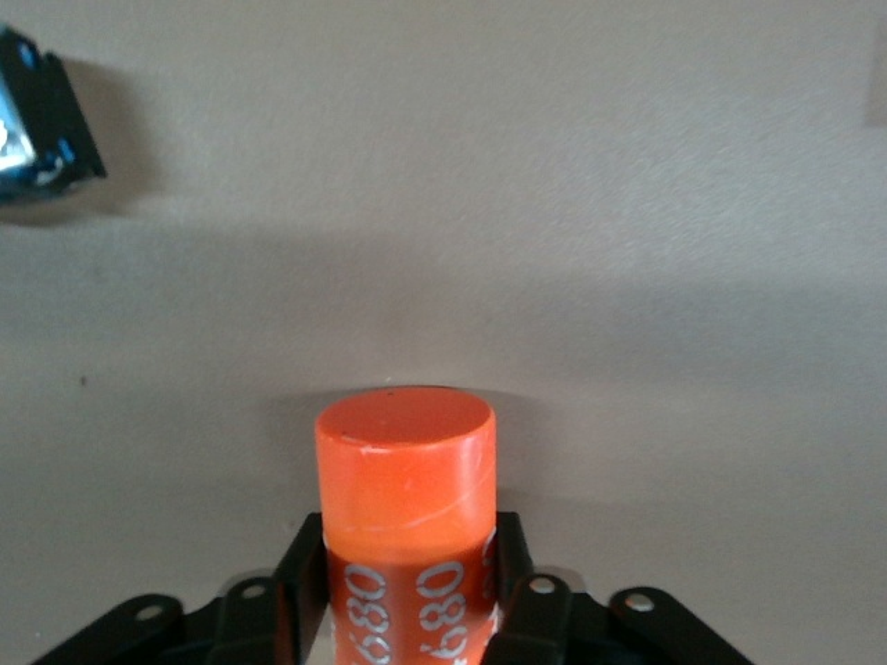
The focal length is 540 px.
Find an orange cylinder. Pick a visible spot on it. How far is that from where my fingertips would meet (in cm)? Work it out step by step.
Where the fingertips would meet: at (414, 541), depth ~ 16.4 cm
Orange cylinder: at (405, 453), depth ~ 12.0 cm
Forward = object depth - fingertip depth = 12.0 - 16.4 = -4.4 cm
Right of the fingertips ~ 0.1 cm
Down from the fingertips ~ -3.7 cm
Straight-line distance = sqrt(forward**2 + right**2 + down**2) = sqrt((-4.4)**2 + 0.1**2 + (-3.7)**2) = 5.7 cm
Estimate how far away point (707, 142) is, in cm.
15.0
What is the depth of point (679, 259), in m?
0.16
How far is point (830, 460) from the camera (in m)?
0.17
